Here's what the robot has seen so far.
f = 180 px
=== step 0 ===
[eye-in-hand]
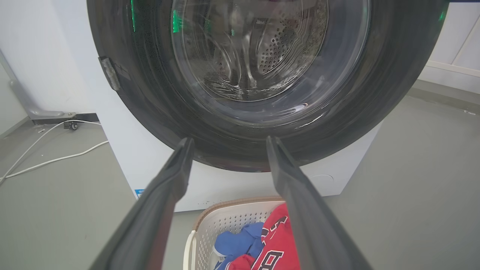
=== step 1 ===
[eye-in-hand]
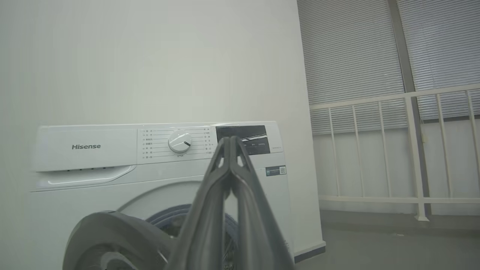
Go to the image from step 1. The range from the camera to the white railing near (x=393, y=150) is 65.4 inches.
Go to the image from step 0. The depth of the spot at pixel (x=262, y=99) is 15.6 inches.
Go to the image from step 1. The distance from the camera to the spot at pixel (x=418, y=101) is 62.2 inches.
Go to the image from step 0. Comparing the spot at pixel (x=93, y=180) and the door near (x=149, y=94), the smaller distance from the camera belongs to the door near (x=149, y=94).
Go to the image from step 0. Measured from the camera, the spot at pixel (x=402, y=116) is 41.3 inches away.
